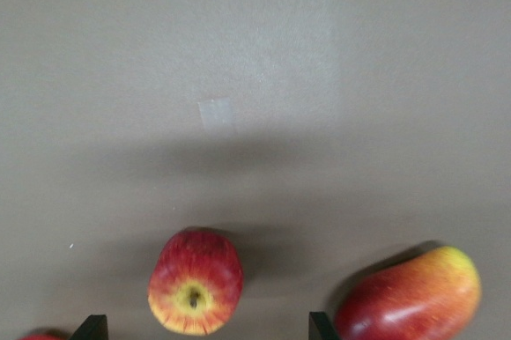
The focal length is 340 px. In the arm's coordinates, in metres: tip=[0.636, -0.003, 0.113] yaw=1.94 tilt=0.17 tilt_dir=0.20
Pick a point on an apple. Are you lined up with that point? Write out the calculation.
Apple: pixel (196, 280)
Going straight down, the gripper lands at: (219, 256)
Gap right in the image ~ -0.015 m
Gap up in the image ~ -0.012 m
Image right, in the arm's axes = (cos(yaw), sin(yaw)) = (cos(1.94), sin(1.94)) = (-0.361, 0.933)
Image up, in the arm's axes = (-sin(yaw), cos(yaw)) = (-0.933, -0.361)
Move = gap right * image right + gap up * image up = -0.015 * (-0.361, 0.933) + (-0.012) * (-0.933, -0.361) = (0.017, -0.010) m
Target = tip + move = (0.636, -0.003) + (0.017, -0.010) = (0.653, -0.013) m
Length of the move = sqrt(0.017**2 + (-0.010)**2) = 0.01972 m
Lined up (within 0.02 m)? 0.01972 < 0.02, so yes
